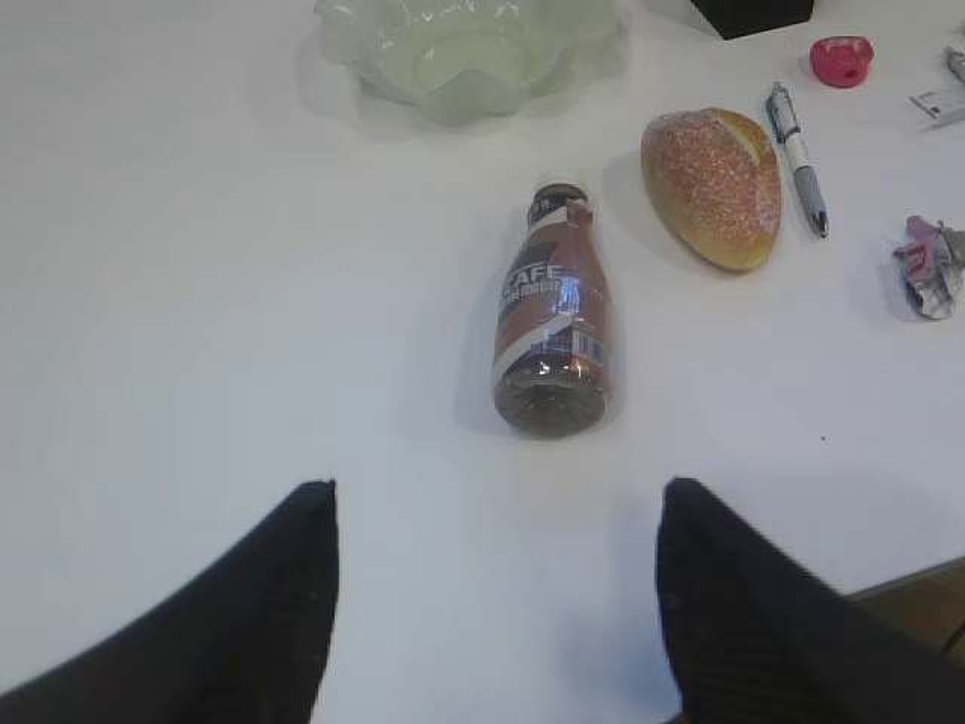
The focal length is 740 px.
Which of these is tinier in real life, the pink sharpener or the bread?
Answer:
The pink sharpener.
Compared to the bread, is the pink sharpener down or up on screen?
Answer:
Up.
